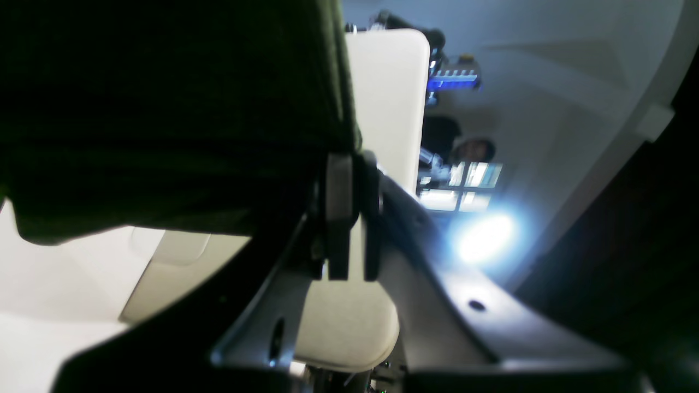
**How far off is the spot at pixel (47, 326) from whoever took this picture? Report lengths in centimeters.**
It's roughly 39.8 centimeters from the lens.

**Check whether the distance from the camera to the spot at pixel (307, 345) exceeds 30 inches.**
no

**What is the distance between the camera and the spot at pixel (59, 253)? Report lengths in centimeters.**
Approximately 40.7 centimeters.

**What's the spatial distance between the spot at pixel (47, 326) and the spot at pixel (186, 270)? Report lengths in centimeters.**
roughly 18.5 centimeters

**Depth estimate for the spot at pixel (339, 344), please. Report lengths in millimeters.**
It's about 393 millimeters away.

